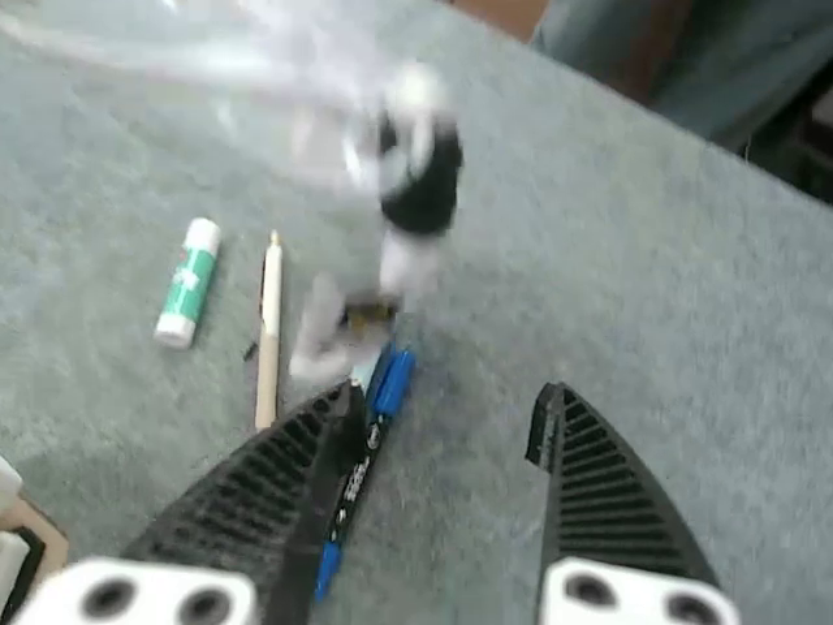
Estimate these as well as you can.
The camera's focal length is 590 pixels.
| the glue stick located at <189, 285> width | 2.0 centimetres |
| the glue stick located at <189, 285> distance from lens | 35.4 centimetres |
